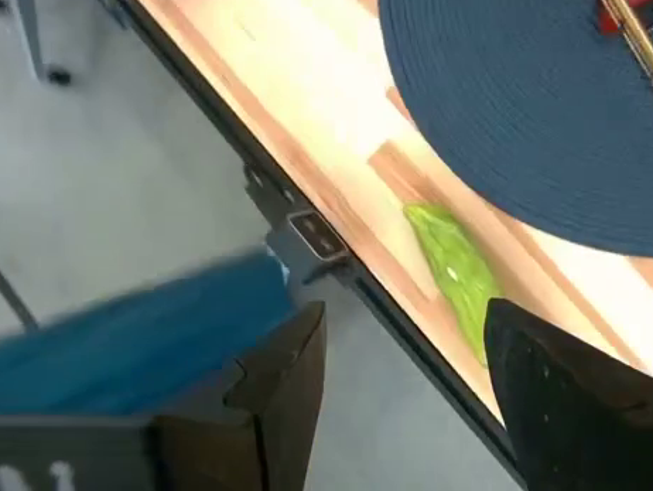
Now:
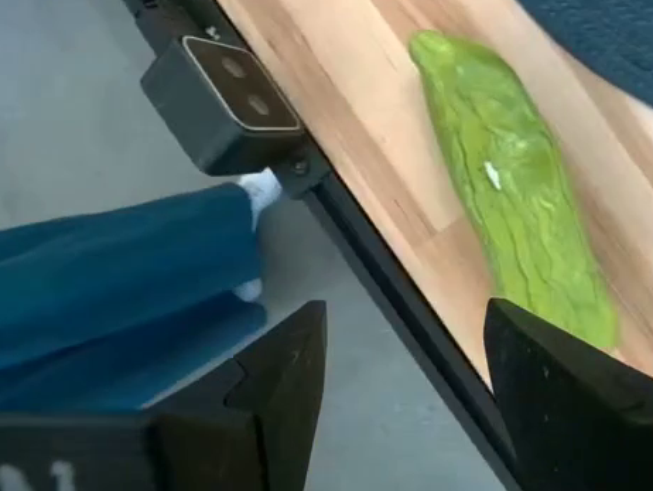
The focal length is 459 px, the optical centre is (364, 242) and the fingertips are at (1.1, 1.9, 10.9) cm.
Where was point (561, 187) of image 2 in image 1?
[488, 278]
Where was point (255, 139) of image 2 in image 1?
[326, 263]
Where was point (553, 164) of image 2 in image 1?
[482, 267]
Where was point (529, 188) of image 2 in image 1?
[471, 280]
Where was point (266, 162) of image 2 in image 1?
[328, 269]
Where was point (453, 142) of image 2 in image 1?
[430, 257]
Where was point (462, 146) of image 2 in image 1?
[435, 259]
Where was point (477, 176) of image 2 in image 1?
[444, 274]
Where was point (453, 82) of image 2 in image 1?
[427, 229]
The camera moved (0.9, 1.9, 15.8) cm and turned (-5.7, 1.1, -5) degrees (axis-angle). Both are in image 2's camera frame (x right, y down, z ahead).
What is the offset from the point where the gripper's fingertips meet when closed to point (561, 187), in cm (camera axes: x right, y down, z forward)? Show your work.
In image 1: (488, 278)
Lens distortion: small
Corrected for the turn = (488, 278) rotated by (5.7, -1.1, 5) degrees = (477, 242)
Shift in x = 477 - 561 = -84 px
Pixels from centre = 477 - 364 = 113 px
Depth = (focal length × move right - pixels from centre × move ahead) / shift = (459 × 0.9 - 113 × 15.8) / (-84) = (413.1 - 1785.4) / (-84) = -1372.3 / (-84) = 16.3 cm
Right of the camera = (x - centre x) × depth / focal length = (561 - 364) × 16.3 / 459 = 7.0 cm
Down from the camera = (y - centre y) × depth / focal length = (187 - 242) × 16.3 / 459 = -2.0 cm
From the fingertips = (right, down, depth) - fingertips = (7.0, -2.0, 16.3) - (1.1, 1.9, 10.9) = (5.9, -3.9, 5.4) cm
Would the fingertips close on that exact spot? no
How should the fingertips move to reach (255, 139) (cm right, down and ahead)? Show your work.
In image 1: (326, 263)
Lens distortion: small
Corrected for the turn = (326, 263) rotated by (5.7, -1.1, 5) degrees = (317, 214)
Shift in y = 214 - 139 = 75 px
Pixels from centre = 214 - 242 = -28 px
Depth = (focal length × move down - pixels from centre × move ahead) / shift = (459 × 1.9 - (-28) × 15.8) / 75 = (872.1 - (-442.4)) / 75 = 1314.5 / 75 = 17.5 cm
Right of the camera = (x - centre x) × depth / focal length = (255 - 364) × 17.5 / 459 = -4.2 cm
Down from the camera = (y - centre y) × depth / focal length = (139 - 242) × 17.5 / 459 = -3.9 cm
From the fingertips = (right, down, depth) - fingertips = (-4.2, -3.9, 17.5) - (1.1, 1.9, 10.9) = (-5.3, -5.8, 6.6) cm
Would the fingertips close on that exact spot? no
